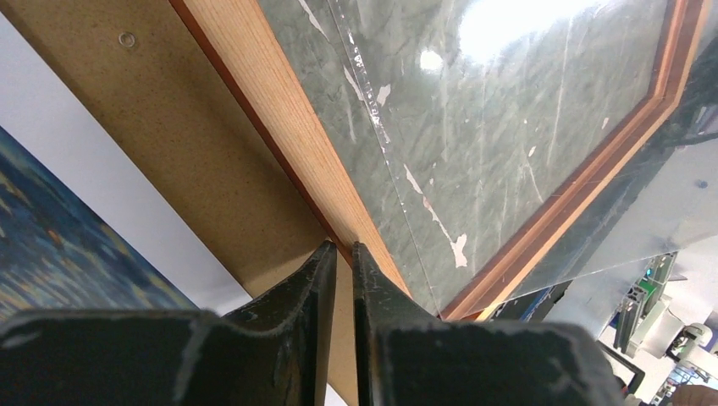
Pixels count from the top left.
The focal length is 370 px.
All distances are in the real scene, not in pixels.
1. Report the point-to-point distance between the spot at (361, 222) and the spot at (123, 98).
88 millimetres
2. What's the depth to the spot at (361, 222)?
Approximately 146 millimetres.
3. How far from the camera would you say the spot at (599, 164) is?
309 millimetres.
4. When you look at this picture and think about how far things are from the camera, which would you say is nearer, the spot at (123, 98) or the spot at (612, 166)?
The spot at (123, 98) is closer to the camera.
5. Does the spot at (163, 206) lie beyond 60 millimetres of the camera?
yes
6. Going by depth from the camera, is the spot at (613, 64) the nearer one relative to the spot at (389, 205)?
no
